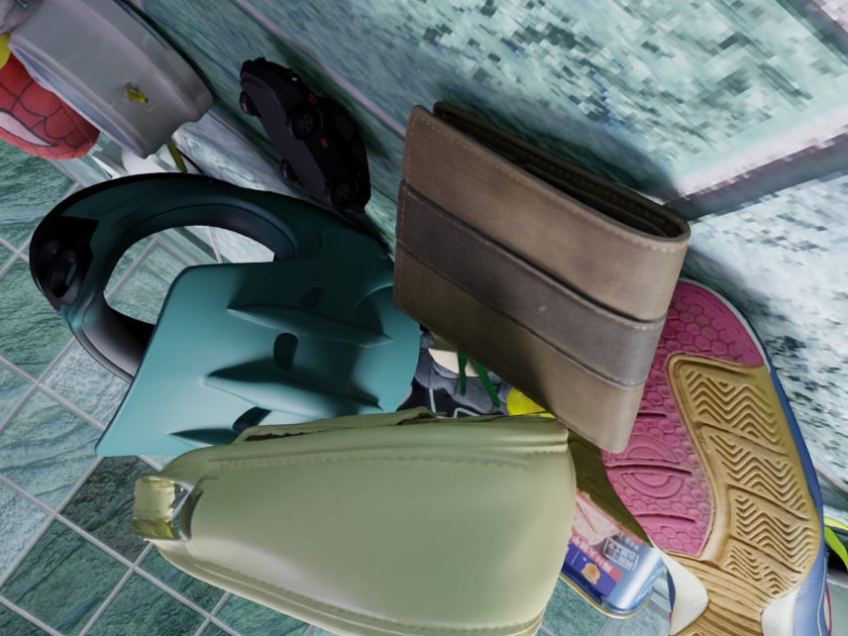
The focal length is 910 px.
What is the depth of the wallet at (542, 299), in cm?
34.4
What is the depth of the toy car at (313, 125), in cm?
43.6
